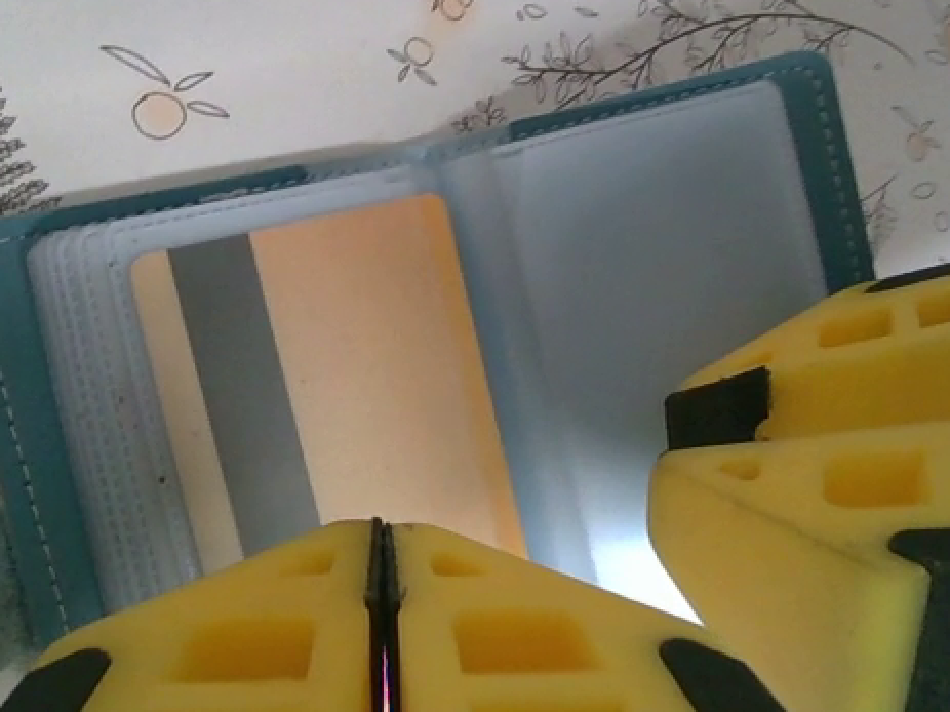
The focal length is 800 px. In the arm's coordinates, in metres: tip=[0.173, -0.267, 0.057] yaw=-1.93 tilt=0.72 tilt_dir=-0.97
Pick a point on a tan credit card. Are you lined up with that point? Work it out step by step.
Tan credit card: pixel (341, 370)
Where the gripper would land if lowered vertically: (287, 514)
Error right in the picture ≈ 0.009 m
Error up in the picture ≈ 0.022 m
Picture right, in the arm's axes = (cos(yaw), sin(yaw)) = (cos(-1.93), sin(-1.93)) = (-0.352, -0.936)
Picture up, in the arm's axes = (-sin(yaw), cos(yaw)) = (0.936, -0.352)
Move = error right × picture right + error up × picture up = 0.009 × (-0.352, -0.936) + 0.022 × (0.936, -0.352) = (0.017, -0.016) m
Goal = tip + move = (0.173, -0.267) + (0.017, -0.016) = (0.190, -0.283) m
Distance to move = √(0.017² + (-0.016)²) = 0.023 m
Lined up (within 0.02 m)? 0.023 ≥ 0.02, so no
